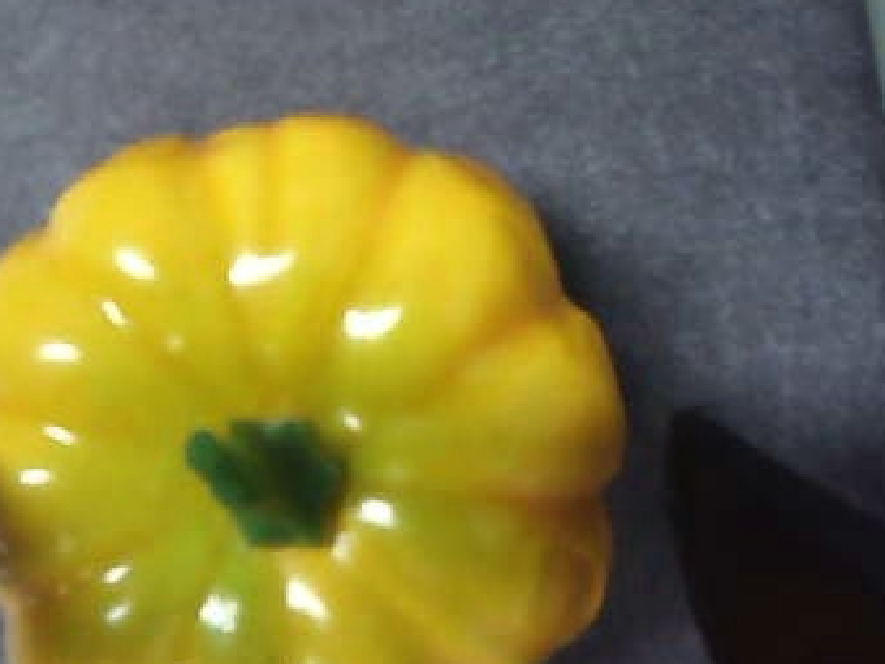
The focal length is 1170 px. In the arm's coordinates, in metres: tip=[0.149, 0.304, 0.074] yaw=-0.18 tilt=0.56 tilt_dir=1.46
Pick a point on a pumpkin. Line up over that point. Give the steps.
Pumpkin: at (285, 451)
Where the gripper would land: (308, 455)
Gap right in the image ≈ -0.003 m
Gap up in the image ≈ 0.000 m
Image right, in the arm's axes = (cos(yaw), sin(yaw)) = (cos(-0.18), sin(-0.18)) = (0.984, -0.179)
Image up, in the arm's axes = (-sin(yaw), cos(yaw)) = (0.179, 0.984)
Move = gap right × image right + gap up × image up = -0.003 × (0.984, -0.179) + 0.000 × (0.179, 0.984) = (-0.003, 0.001) m
Target = tip + move = (0.149, 0.304) + (-0.003, 0.001) = (0.146, 0.305) m
Length of the move = √((-0.003)² + 0.001²) = 0.003 m
Already lined up (within 0.02 m)? 0.003 < 0.02, so yes
